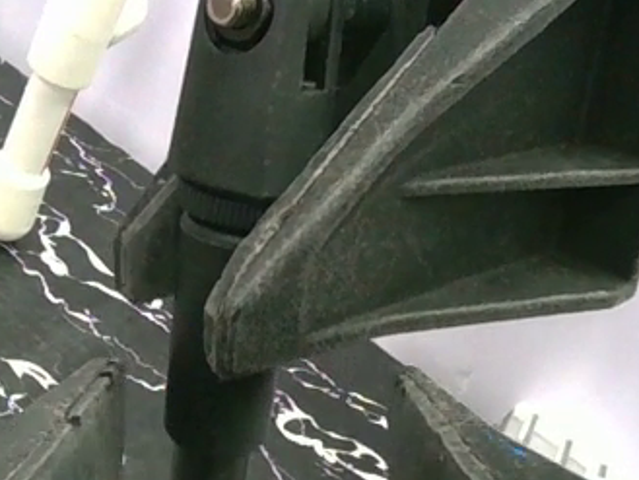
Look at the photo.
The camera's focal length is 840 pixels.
In camera coordinates, point column 469, row 156 has a depth of 13.4 cm.
Of point column 498, row 218 and point column 67, row 475, the shallower in depth is point column 67, row 475.
Seen from the camera, point column 505, row 350 lies at a depth of 59.8 cm.
Comparing point column 67, row 323 and point column 166, row 255, the more distant object is point column 67, row 323.
